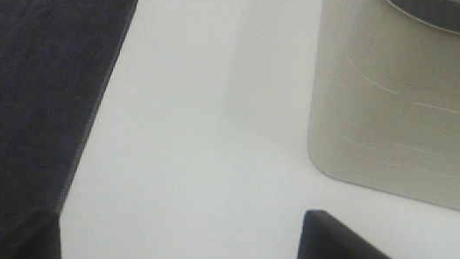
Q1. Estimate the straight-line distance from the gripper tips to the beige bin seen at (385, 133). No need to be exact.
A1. 249mm

